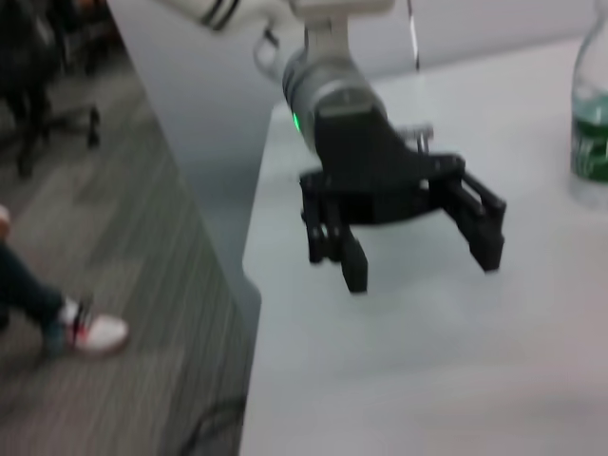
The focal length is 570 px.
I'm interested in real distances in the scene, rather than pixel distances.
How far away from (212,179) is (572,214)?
59.9 cm

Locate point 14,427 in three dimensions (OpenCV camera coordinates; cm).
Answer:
(-78.3, 52.4, 153.7)

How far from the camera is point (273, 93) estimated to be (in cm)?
84.2

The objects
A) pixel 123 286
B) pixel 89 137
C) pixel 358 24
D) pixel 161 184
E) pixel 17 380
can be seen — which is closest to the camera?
pixel 358 24

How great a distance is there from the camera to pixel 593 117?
42.5 centimetres

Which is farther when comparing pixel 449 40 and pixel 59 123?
pixel 59 123

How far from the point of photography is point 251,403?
1.256 ft

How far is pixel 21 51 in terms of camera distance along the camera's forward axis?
2.79 metres

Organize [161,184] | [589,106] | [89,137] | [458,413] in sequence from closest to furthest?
[458,413] < [589,106] < [161,184] < [89,137]

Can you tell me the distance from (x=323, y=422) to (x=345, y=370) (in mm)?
41

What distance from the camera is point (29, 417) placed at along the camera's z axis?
1.55m

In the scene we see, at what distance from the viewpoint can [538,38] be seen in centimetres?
79.5

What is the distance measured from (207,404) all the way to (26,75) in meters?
2.17

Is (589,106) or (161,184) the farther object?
(161,184)

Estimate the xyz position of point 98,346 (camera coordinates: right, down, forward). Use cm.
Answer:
(-62.5, 34.5, 170.9)

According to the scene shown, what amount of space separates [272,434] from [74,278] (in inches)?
76.47

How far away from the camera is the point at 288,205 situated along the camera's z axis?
585 millimetres

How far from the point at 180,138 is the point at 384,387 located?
629 mm

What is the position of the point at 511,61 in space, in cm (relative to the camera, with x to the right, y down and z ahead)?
(26.8, -22.4, 77.2)

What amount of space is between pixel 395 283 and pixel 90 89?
13.926ft

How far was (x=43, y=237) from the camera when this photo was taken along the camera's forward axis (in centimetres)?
244.7

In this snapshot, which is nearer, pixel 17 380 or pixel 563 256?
pixel 563 256

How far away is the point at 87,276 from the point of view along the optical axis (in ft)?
6.88
